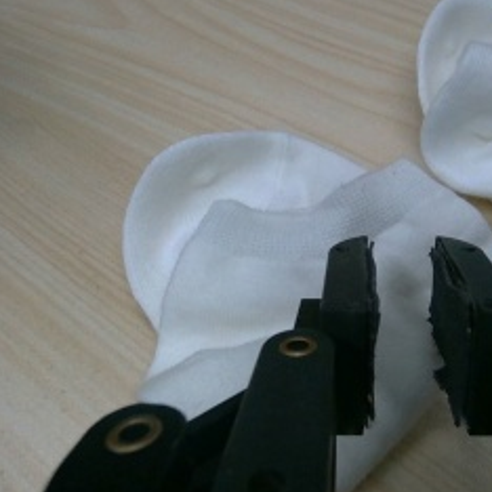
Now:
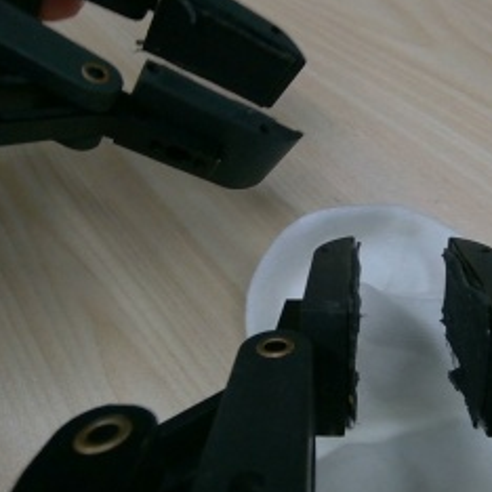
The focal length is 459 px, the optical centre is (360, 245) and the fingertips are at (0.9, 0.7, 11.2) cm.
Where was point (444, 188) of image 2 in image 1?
[122, 170]
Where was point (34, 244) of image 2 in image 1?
out of view
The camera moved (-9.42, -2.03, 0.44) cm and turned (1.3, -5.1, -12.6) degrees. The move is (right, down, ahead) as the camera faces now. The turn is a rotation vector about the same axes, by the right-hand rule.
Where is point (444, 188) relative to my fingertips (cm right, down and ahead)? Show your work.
In image 1: (122, 170)
Lens distortion: small
Without the rotation = (122, 170) rotated by (-1.3, 5.1, 12.6) degrees = (192, 140)
Shift in x = 192 − 444 = -252 px
Pixels from centre = 192 − 360 = -168 px
Depth = (focal length × move right − pixels from centre × move ahead) / shift = (459 × (-9.42) − (-168) × 0.44) / (-252) = (-4323.78 − (-73.92)) / (-252) = -4249.86 / (-252) = 16.9 cm
Right of the camera = (x − centre x) × depth / focal length = (444 − 360) × 16.9 / 459 = 3.1 cm
Down from the camera = (y − centre y) × depth / focal length = (188 − 245) × 16.9 / 459 = -2.1 cm
Offset = (right, down, depth) − fingertips = (3.1, -2.1, 16.9) − (0.9, 0.7, 11.2) = (2.2, -2.8, 5.7) cm
Would closing now pinch that exact spot? no
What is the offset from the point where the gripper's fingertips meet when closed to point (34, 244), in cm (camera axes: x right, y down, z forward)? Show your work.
In image 1: out of view, so can't triangulate
Estimated depth ≈ 15.7 cm
Right of the camera ≈ -11.3 cm
Down from the camera ≈ 0.0 cm
Offset = (right, down, depth) − fingertips = (-11.3, 0.0, 15.7) − (0.9, 0.7, 11.2) = (-12.2, -0.7, 4.5) cm
Would closing now pinch that exact spot? no
